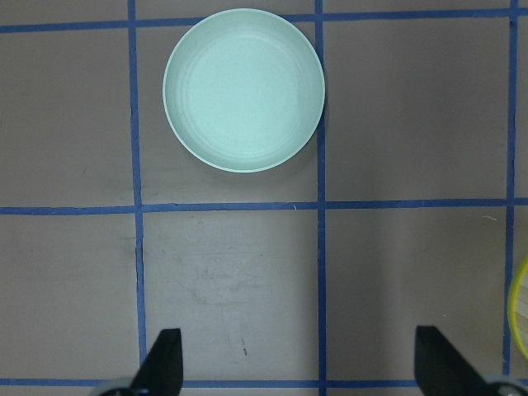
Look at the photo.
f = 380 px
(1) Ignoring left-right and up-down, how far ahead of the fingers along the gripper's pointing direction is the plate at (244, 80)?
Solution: 13.8 inches
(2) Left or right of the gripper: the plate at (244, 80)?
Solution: left
